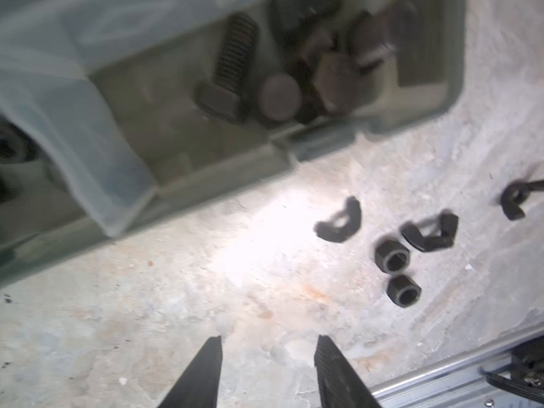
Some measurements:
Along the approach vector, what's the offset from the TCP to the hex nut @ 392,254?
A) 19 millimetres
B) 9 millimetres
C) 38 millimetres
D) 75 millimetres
D
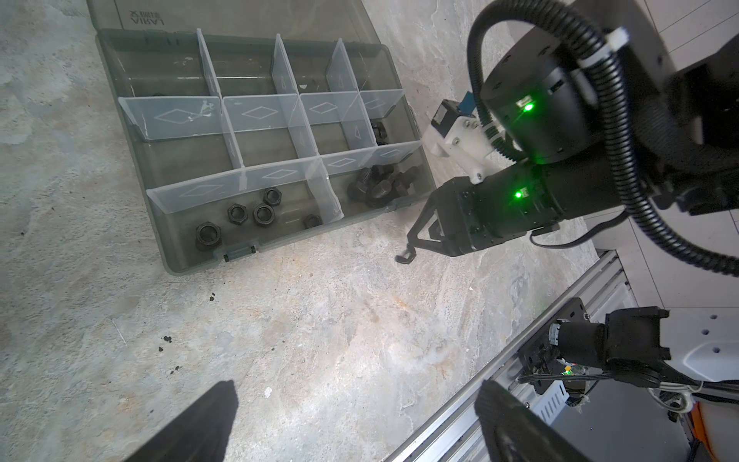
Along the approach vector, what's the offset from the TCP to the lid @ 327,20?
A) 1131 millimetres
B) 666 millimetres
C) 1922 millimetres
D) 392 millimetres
D
